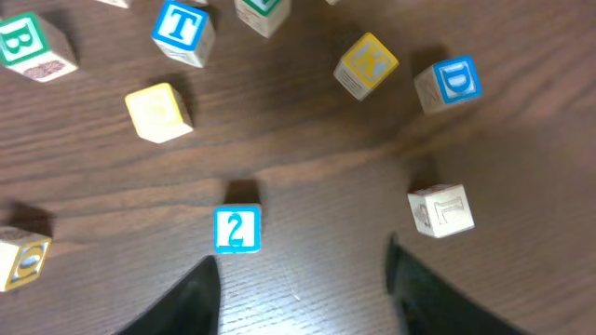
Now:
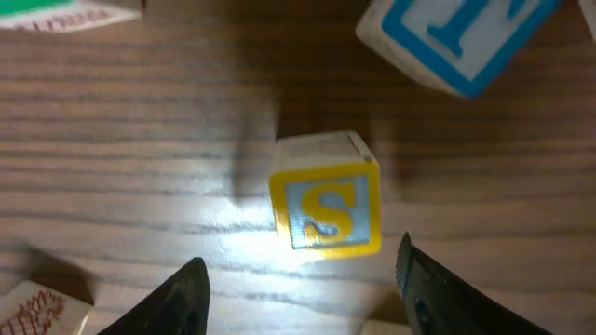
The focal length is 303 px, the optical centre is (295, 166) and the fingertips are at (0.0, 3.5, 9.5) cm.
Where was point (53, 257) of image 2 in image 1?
[30, 206]
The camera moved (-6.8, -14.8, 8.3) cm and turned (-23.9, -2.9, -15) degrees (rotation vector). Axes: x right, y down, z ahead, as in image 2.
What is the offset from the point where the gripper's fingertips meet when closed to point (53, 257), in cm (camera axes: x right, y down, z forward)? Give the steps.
In image 1: (30, 206)
Lens distortion: small
With the camera's turn undone = (30, 206) rotated by (23.9, 2.9, 15) degrees = (51, 7)
Parallax in y = 7 − 257 = -250 px
Pixels from centre = 7 − 166 = -159 px
Depth = (focal length × move down − pixels from centre × move ahead) ÷ parallax = (303 × (-14.8) − (-159) × 8.3) ÷ (-250) = (-4484.4 − (-1319.7)) ÷ (-250) = -3164.7 ÷ (-250) = 12.7 cm
Right of the camera = (x − centre x) × depth ÷ focal length = (53 − 295) × 12.7 ÷ 303 = -10.1 cm
Down from the camera = (y − centre y) × depth ÷ focal length = (257 − 166) × 12.7 ÷ 303 = 3.8 cm
Offset = (right, down, depth) − fingertips = (-10.1, 3.8, 12.7) − (0.0, 3.5, 9.5) = (-10.1, 0.3, 3.2) cm
Would closing now pinch that exact spot? no
